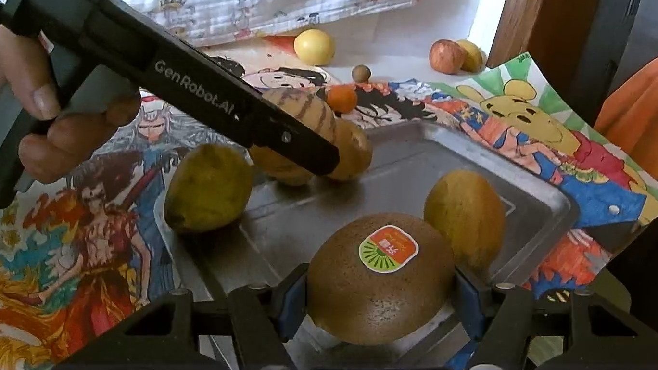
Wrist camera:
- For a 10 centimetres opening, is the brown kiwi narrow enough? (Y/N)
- Y
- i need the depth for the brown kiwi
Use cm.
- approx. 11.1 centimetres
